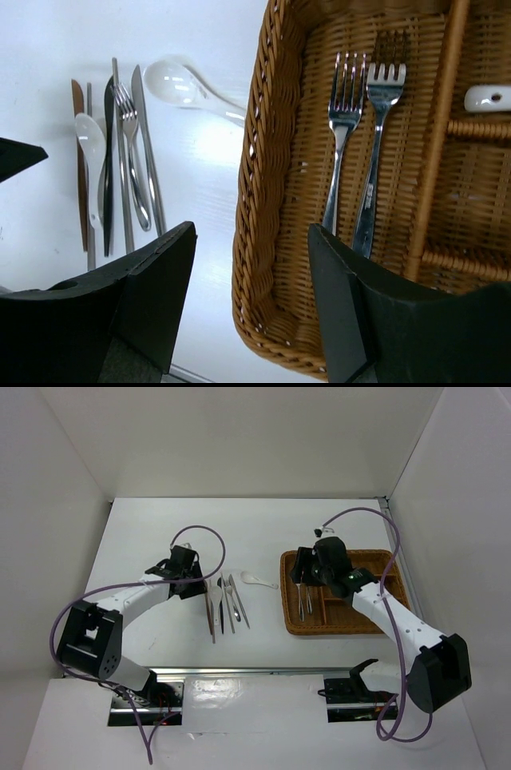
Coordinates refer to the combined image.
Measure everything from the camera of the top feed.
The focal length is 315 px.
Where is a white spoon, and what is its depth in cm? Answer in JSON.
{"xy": [487, 97], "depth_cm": 21.7}
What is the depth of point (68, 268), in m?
0.405
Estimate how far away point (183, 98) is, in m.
0.315
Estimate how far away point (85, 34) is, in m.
0.370
